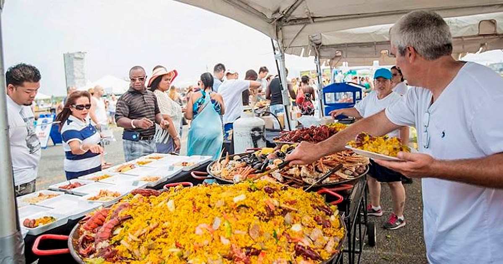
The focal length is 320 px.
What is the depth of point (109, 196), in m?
2.012
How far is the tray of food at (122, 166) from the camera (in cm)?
280.1
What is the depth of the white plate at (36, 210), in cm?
185.8
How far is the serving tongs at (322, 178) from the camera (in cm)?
188.3
